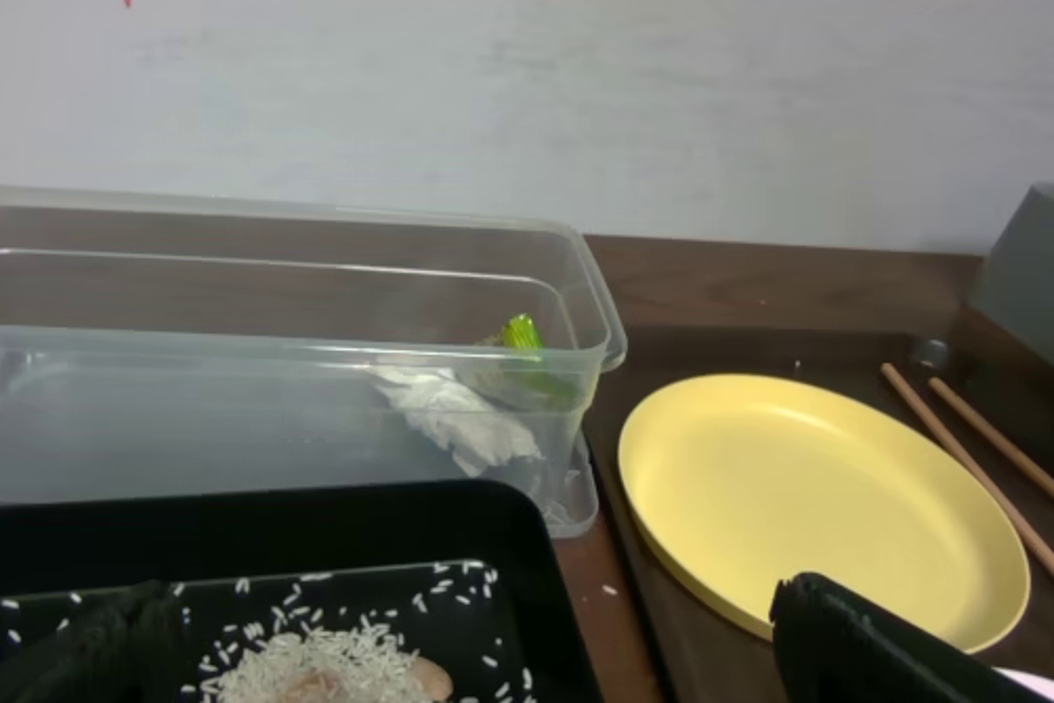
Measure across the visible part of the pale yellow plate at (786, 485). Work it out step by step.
Actual span ≈ 17.5 cm
Opposite edges: (629, 497), (1010, 524)
Span in pixels = sqrt((1010 - 629)^2 + (524 - 497)^2) = 382 px
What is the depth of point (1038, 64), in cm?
55.4
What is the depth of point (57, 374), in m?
0.25
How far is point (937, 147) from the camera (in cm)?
58.7
